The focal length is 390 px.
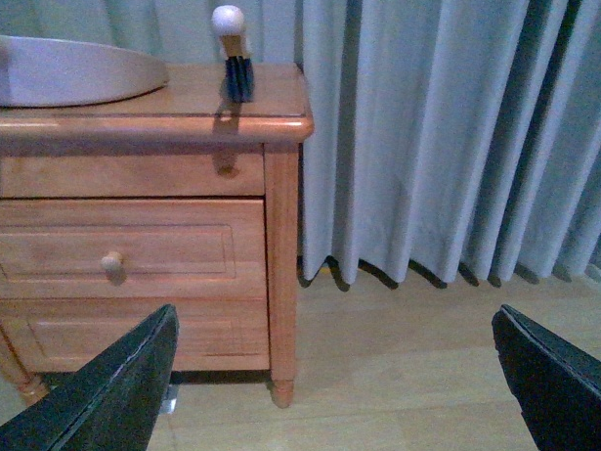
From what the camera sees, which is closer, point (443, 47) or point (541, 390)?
point (541, 390)

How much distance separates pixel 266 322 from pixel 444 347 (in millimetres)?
478

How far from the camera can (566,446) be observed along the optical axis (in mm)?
76

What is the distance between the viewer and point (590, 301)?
0.943 metres

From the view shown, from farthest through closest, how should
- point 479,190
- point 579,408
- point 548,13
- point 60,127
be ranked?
1. point 479,190
2. point 548,13
3. point 60,127
4. point 579,408

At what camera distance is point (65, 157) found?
16.52 inches

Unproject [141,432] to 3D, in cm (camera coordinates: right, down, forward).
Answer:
(-3.4, 4.5, 8.2)

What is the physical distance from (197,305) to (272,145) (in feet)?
0.778

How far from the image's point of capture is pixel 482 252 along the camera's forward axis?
894 mm

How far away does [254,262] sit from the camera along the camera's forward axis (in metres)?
0.492

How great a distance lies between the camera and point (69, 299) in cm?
49.7

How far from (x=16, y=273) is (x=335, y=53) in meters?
0.585

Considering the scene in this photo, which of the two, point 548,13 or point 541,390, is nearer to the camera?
point 541,390

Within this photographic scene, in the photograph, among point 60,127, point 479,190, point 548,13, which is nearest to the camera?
point 60,127

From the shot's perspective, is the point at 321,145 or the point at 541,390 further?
the point at 321,145

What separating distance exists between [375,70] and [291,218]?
391 millimetres

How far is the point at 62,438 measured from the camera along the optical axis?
0.198 feet

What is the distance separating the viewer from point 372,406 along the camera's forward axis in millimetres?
700

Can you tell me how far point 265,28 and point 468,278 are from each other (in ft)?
2.548

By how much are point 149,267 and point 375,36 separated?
51.2 cm

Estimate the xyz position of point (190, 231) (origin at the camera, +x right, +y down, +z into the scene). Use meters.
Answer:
(-0.132, 0.007, 0.466)

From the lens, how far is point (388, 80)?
73.6 centimetres

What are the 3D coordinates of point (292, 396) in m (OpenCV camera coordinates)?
(-0.013, 0.296, 0.664)
